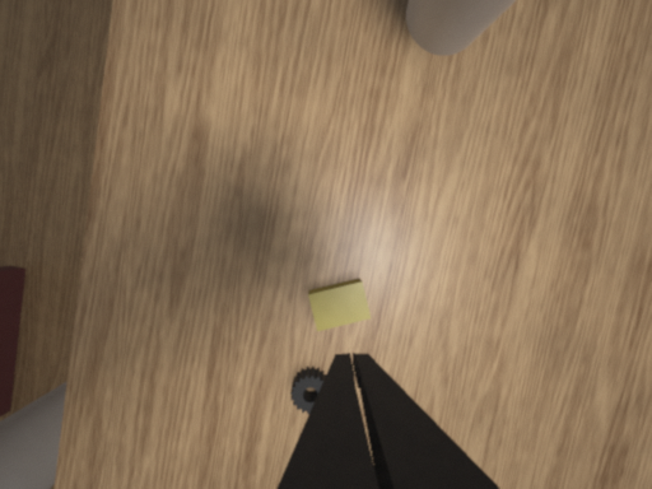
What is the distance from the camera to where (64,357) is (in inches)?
45.68

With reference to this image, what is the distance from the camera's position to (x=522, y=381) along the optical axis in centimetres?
22.5

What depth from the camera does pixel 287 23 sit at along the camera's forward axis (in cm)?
20.1

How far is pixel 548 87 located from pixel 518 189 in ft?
0.283

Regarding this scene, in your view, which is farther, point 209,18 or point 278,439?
point 278,439

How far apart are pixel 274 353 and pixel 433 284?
15.1 centimetres

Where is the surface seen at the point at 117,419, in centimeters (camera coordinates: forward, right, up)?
(22.0, -18.2, -15.3)

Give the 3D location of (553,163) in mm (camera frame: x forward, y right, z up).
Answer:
(213, 193, 69)

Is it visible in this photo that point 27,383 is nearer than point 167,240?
No

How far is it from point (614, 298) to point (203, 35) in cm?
41.4

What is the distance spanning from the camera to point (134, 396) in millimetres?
219

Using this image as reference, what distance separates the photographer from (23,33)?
1.066 m

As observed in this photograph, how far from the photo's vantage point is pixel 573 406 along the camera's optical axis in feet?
0.746

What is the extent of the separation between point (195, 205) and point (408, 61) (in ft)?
0.693

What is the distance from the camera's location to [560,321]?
0.728ft

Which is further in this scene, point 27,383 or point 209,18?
point 27,383

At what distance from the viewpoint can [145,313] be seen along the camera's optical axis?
214mm
